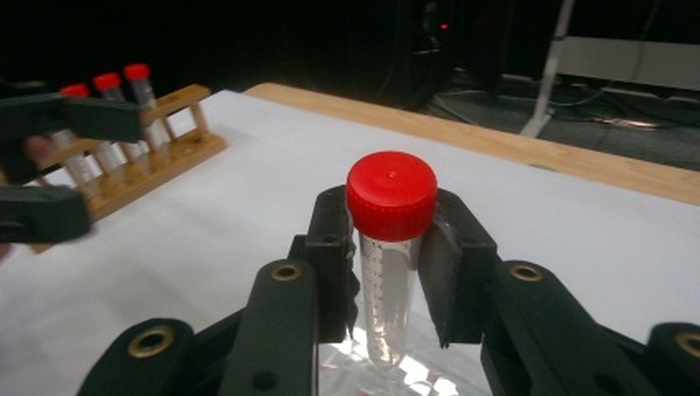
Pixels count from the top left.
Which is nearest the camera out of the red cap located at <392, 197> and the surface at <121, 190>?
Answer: The red cap located at <392, 197>
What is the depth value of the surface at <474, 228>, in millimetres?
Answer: 74 mm
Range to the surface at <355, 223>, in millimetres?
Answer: 75 mm
